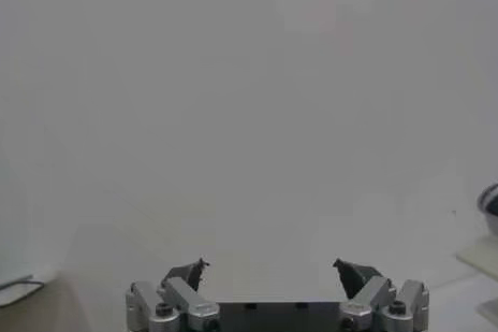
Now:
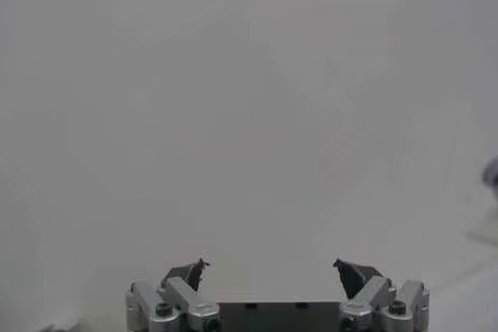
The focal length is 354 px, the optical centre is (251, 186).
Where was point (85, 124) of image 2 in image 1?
[89, 79]
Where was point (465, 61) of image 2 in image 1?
[478, 80]
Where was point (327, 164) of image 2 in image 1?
[327, 160]
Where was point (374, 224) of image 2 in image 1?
[361, 224]
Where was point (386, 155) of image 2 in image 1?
[385, 159]
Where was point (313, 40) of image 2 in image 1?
[335, 32]
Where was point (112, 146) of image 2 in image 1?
[114, 106]
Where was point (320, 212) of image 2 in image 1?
[312, 205]
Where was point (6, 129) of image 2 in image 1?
[6, 70]
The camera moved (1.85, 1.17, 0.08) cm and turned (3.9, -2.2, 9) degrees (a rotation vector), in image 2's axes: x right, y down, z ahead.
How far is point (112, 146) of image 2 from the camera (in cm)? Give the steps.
In image 1: (114, 106)
Lens distortion: small
With the camera's turn undone = (114, 106) rotated by (-3.9, 2.2, -9) degrees = (122, 153)
Disparity in x = 122 − 112 = 10 px
Pixels from centre = 122 − 251 = -129 px
Depth = (focal length × move right − pixels from centre × move ahead) ÷ disparity = (354 × 1.85 − (-129) × 0.08) ÷ 10 = (654.9 − (-10.32)) ÷ 10 = 665.22 ÷ 10 = 66.5 cm
